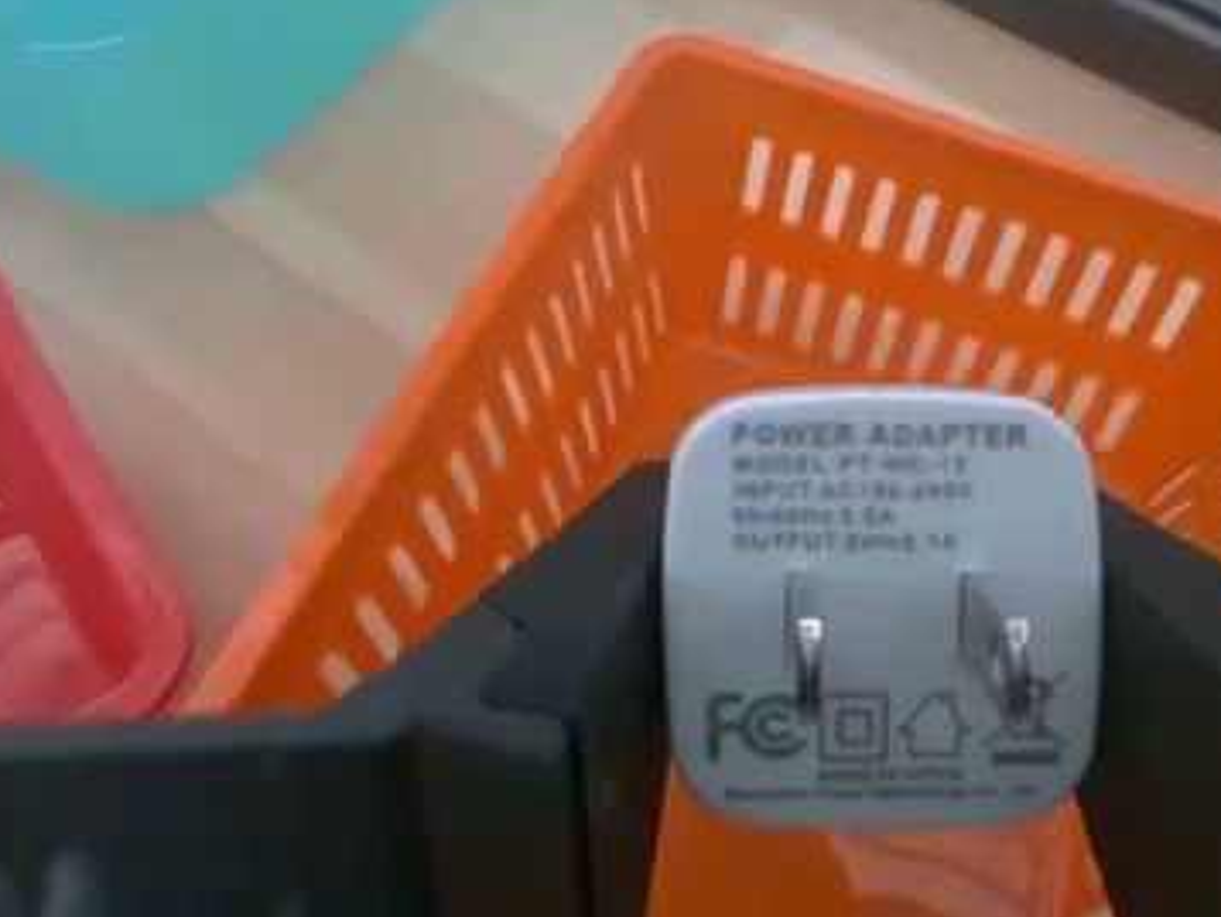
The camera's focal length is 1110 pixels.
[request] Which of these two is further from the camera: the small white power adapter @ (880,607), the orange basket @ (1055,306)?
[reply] The orange basket
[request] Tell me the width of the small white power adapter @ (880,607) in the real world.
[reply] 3.3cm
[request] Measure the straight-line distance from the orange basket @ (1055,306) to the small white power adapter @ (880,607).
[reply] 11.4cm
